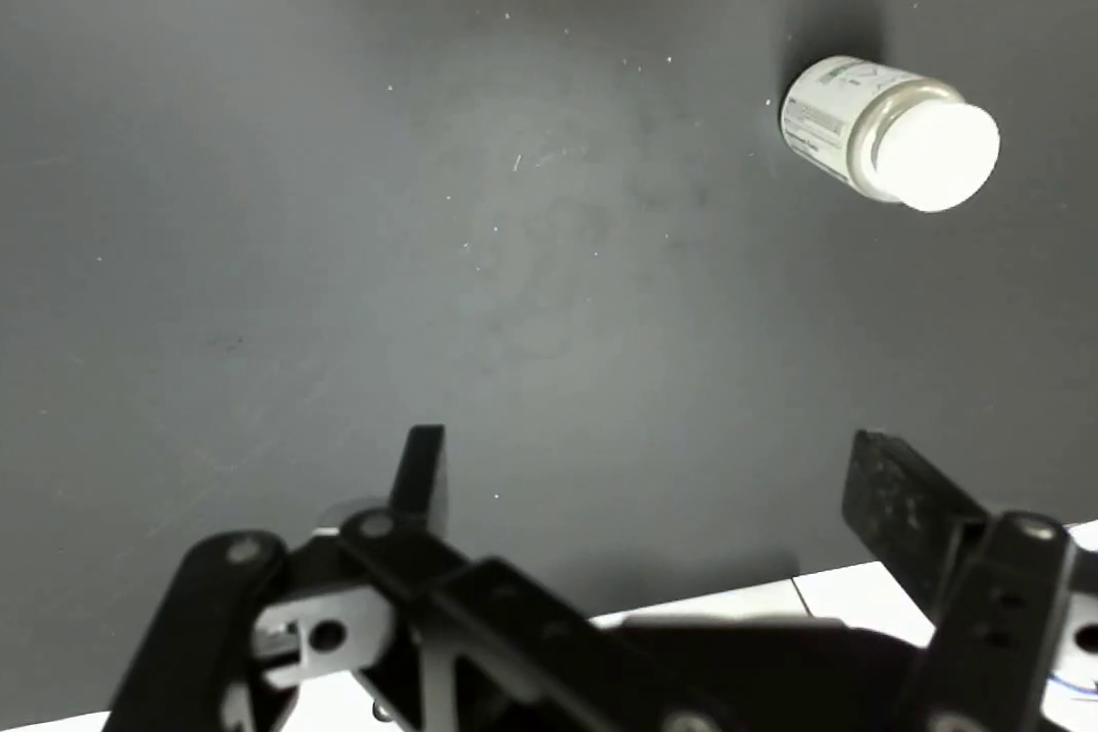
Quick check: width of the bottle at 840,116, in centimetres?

5.0 centimetres.

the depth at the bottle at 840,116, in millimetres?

318 millimetres.

